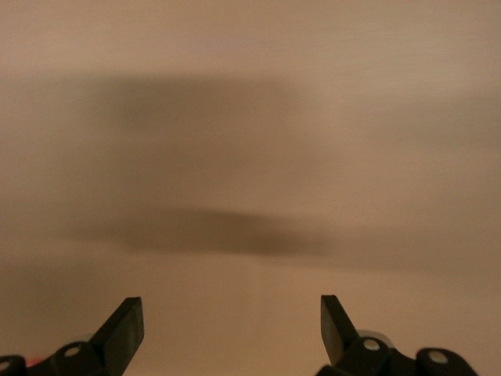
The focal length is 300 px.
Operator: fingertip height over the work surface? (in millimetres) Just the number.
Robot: 69
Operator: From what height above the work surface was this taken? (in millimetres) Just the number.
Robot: 205
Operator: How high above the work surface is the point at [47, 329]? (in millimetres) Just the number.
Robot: 0
